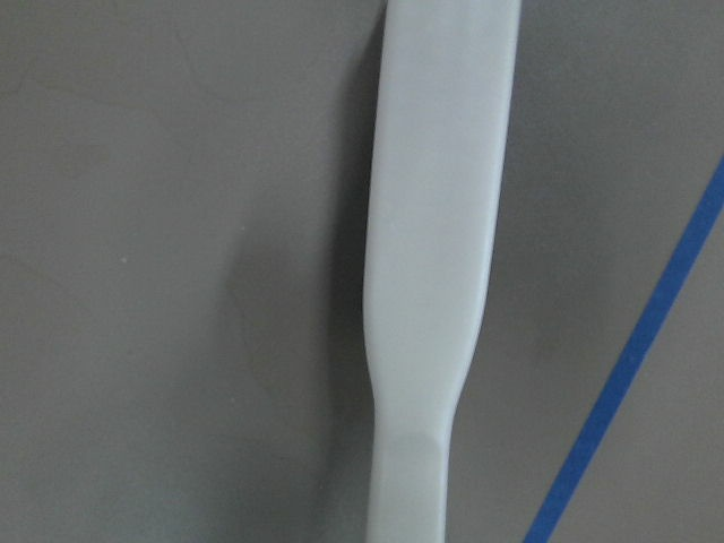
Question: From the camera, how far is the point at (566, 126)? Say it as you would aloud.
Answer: Twenty-one centimetres

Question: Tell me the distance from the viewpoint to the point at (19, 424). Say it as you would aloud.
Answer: Twenty-one centimetres

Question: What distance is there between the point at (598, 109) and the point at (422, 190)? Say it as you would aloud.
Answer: Ten centimetres

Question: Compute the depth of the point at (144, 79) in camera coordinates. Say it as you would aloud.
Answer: Twenty centimetres

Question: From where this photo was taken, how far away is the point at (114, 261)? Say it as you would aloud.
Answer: Twenty-one centimetres

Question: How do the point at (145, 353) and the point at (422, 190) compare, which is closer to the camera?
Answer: The point at (422, 190)

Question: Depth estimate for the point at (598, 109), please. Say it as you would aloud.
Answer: Twenty-one centimetres

